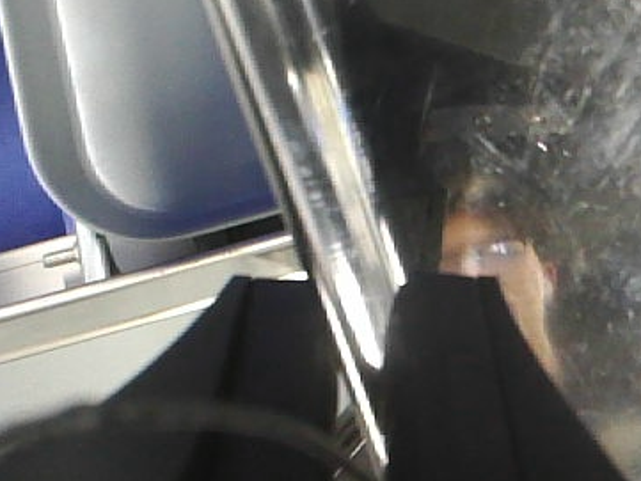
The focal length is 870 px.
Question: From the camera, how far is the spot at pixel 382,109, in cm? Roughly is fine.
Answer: 18 centimeters.

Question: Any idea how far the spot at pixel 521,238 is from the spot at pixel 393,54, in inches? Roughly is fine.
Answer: 2 inches.

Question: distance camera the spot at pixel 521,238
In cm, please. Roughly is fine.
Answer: 18 centimeters.

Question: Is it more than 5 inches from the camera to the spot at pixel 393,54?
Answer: Yes.

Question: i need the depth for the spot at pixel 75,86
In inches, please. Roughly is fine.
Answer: 9 inches.

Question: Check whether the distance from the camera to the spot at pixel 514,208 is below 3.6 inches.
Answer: No.

